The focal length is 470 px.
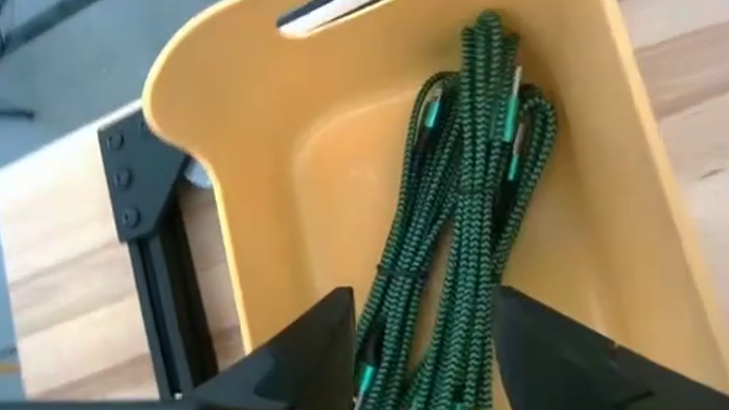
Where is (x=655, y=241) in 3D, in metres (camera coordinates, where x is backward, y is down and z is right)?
(-0.123, 0.010, 0.078)

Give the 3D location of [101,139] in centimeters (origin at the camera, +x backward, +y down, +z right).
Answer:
(-25.1, -3.4, -13.6)

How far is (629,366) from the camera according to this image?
0.213 feet

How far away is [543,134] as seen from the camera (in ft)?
0.601

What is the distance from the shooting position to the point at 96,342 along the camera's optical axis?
262mm

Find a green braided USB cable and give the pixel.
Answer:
(461, 240)

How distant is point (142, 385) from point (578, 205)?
0.764 feet

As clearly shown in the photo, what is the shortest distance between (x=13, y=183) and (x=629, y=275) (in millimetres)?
340

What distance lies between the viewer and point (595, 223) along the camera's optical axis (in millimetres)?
178

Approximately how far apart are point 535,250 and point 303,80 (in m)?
0.118

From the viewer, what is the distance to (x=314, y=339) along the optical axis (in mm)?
77

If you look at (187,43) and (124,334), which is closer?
(187,43)

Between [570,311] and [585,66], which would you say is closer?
[585,66]

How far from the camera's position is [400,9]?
174 mm

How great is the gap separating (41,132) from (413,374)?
5.763ft

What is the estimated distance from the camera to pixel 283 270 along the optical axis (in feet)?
0.684

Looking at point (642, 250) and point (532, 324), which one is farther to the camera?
point (642, 250)

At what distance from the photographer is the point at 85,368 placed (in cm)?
26.2
